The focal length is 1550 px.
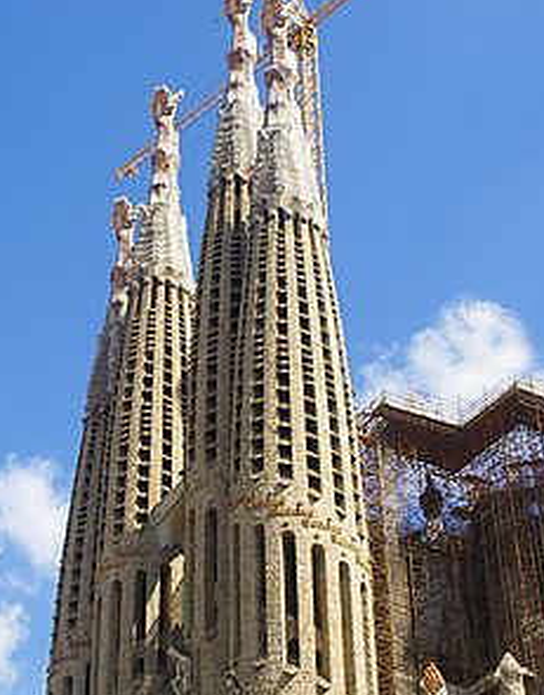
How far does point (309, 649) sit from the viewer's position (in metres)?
45.6

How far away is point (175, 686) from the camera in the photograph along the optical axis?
49155 millimetres

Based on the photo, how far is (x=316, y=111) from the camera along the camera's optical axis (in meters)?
74.3

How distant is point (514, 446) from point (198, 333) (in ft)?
44.7

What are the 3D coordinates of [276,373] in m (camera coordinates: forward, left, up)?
(50.28, -0.15, -0.85)

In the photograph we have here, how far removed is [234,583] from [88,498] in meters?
15.7

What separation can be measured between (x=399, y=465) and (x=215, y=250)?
1083cm

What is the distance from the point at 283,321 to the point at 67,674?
16.6 meters

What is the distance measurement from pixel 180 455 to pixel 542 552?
1464 cm

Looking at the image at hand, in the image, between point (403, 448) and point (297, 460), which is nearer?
point (297, 460)

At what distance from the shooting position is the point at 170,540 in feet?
186

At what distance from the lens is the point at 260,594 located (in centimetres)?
4681

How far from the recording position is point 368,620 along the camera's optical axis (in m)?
48.7

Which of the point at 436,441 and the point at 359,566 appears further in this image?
the point at 436,441

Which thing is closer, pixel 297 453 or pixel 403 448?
pixel 297 453

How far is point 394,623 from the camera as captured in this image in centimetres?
5354

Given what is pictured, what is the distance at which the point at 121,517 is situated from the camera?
190 feet

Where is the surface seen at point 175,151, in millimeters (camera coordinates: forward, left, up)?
(74150, 4611, 9329)

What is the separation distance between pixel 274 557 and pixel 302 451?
3818 mm

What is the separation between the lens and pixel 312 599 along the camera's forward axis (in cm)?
4673

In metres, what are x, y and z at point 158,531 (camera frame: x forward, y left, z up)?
(56.67, 4.15, -6.75)
